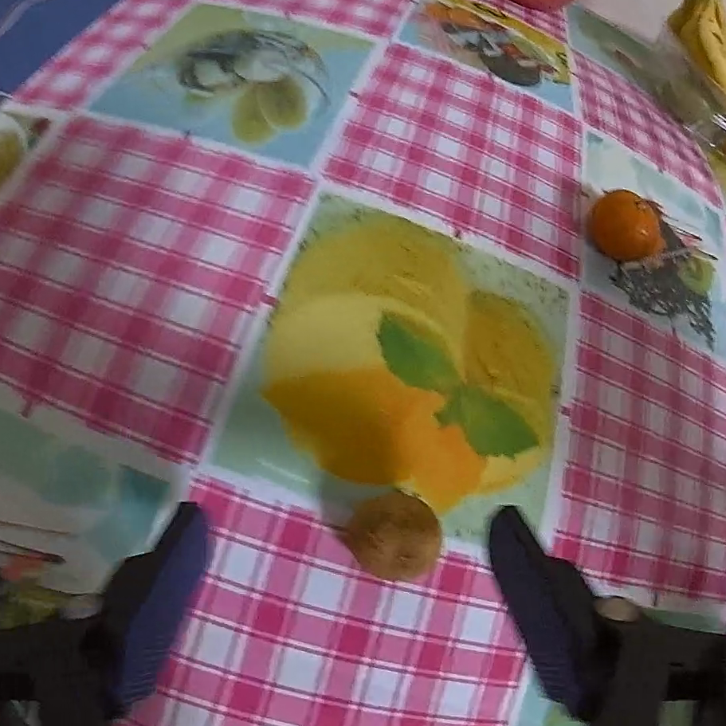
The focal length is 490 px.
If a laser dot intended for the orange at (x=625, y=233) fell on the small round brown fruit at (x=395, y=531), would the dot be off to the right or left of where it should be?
left
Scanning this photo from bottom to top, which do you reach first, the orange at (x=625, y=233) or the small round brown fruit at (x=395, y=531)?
the small round brown fruit
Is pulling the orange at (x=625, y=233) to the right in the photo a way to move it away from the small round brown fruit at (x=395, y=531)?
yes
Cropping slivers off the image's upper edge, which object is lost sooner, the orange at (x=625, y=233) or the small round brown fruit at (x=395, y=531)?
the orange
